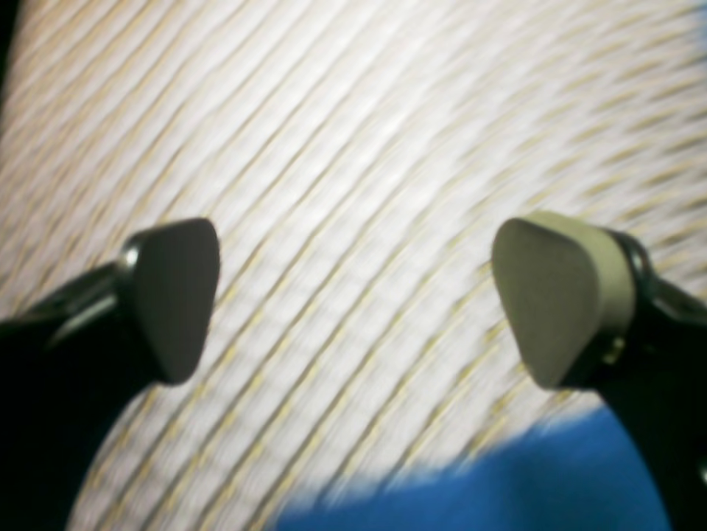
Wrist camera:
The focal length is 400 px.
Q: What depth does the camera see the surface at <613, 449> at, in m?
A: 0.212 meters.
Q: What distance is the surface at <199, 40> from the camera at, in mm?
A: 359 millimeters.
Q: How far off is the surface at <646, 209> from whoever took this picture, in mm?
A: 246 millimeters.
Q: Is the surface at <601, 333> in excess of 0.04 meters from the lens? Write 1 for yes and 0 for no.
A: 1
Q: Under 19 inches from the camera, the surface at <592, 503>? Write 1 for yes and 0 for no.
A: 1
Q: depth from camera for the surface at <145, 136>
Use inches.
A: 13.5 inches.
